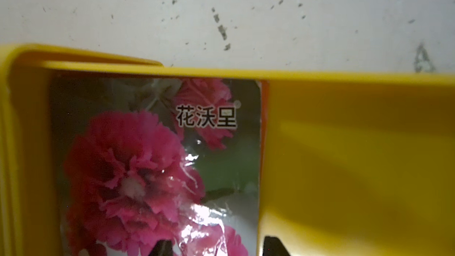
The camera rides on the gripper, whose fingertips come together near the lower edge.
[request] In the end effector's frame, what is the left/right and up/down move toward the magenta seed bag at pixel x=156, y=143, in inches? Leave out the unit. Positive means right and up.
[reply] (-1.1, 1.1)
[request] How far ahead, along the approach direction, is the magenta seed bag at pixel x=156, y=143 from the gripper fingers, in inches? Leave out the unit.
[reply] 1.2
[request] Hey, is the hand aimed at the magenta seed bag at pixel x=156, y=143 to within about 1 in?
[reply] no
